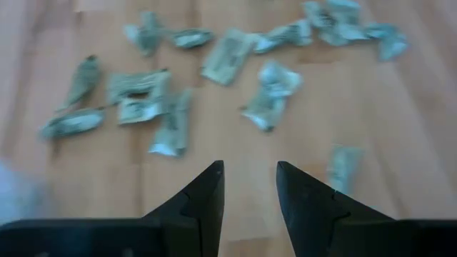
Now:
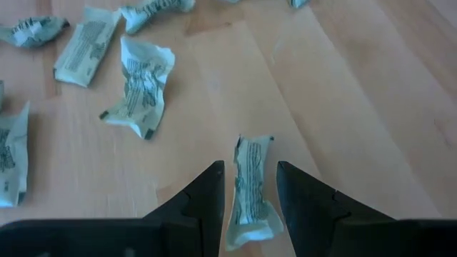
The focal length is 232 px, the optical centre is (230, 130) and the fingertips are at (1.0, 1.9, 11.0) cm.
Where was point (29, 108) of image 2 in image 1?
[189, 92]
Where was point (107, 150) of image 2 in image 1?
[239, 132]
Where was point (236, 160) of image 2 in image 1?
[333, 160]
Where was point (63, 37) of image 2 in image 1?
[207, 44]
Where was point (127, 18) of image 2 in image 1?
[258, 42]
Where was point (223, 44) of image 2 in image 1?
[326, 76]
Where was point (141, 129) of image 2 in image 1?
[267, 124]
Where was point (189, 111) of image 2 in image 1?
[299, 119]
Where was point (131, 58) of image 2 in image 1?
[268, 75]
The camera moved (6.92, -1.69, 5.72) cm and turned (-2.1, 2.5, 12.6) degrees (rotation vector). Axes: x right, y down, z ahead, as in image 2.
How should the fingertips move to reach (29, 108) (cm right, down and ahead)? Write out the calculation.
Match in image 1: (189, 92)
Lens distortion: small
With the camera's turn undone = (189, 92) rotated by (2.1, -2.5, -12.6) degrees = (170, 94)
Disparity in x = 170 - 29 = 141 px
Pixels from centre = 170 - 230 = -60 px
Depth = (focal length × move right - pixels from centre × move ahead) / disparity = (232 × 6.92 - (-60) × 5.72) / 141 = (1605.44 - (-343.2)) / 141 = 1948.64 / 141 = 13.8 cm
Right of the camera ≈ -12.1 cm
Down from the camera ≈ -1.4 cm
From the fingertips = (right, down, depth) - fingertips = (-12.1, -1.4, 13.8) - (1.0, 1.9, 11.0) = (-13.1, -3.3, 2.8) cm
Between the fingers? no
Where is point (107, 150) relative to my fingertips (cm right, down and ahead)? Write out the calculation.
Match in image 1: (239, 132)
Lens distortion: small
With the camera's turn undone = (239, 132) rotated by (2.1, -2.5, -12.6) degrees = (228, 123)
Disparity in x = 228 - 107 = 121 px
Pixels from centre = 228 - 230 = -2 px
Depth = (focal length × move right - pixels from centre × move ahead) / disparity = (232 × 6.92 - (-2) × 5.72) / 121 = (1605.44 - (-11.44)) / 121 = 1616.88 / 121 = 13.4 cm
Right of the camera = (x - centre x) × depth / focal length = (107 - 230) × 13.4 / 232 = -7.1 cm
Down from the camera = (y - centre y) × depth / focal length = (150 - 130) × 13.4 / 232 = 1.2 cm
From the fingertips = (right, down, depth) - fingertips = (-7.1, 1.2, 13.4) - (1.0, 1.9, 11.0) = (-8.1, -0.7, 2.4) cm
Between the fingers? no
